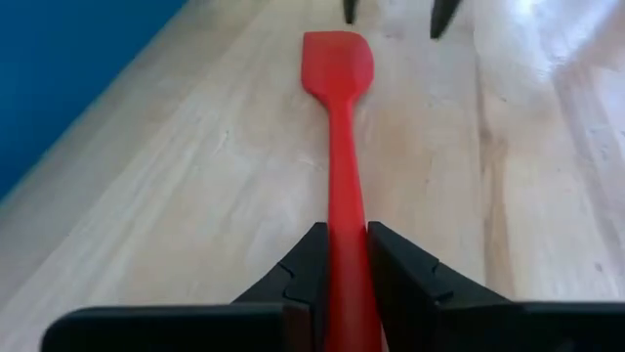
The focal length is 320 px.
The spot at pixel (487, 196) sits 8.5 cm from the camera.
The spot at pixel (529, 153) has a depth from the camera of 9.4 cm.
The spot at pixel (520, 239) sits 8.0 cm from the camera.
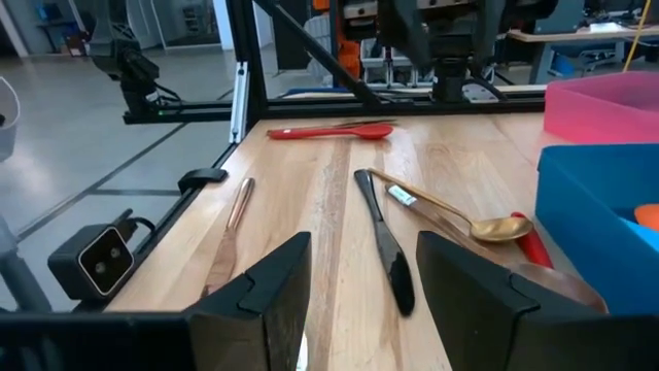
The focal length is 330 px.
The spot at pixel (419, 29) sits 25.0 cm from the camera.
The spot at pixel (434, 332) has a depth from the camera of 23.0 cm.
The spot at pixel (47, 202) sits 209.8 cm from the camera.
